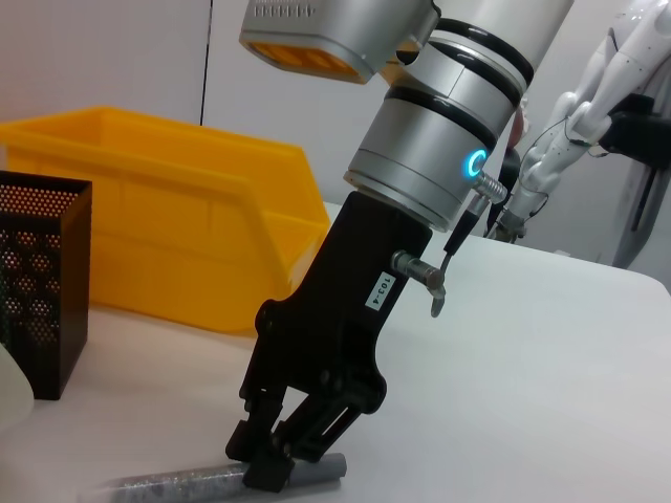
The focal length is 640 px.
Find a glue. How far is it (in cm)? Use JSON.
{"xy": [178, 485], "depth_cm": 30.0}
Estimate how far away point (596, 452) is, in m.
0.40
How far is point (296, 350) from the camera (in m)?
0.30
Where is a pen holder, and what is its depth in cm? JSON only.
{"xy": [38, 283], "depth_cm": 33.7}
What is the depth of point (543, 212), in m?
2.43
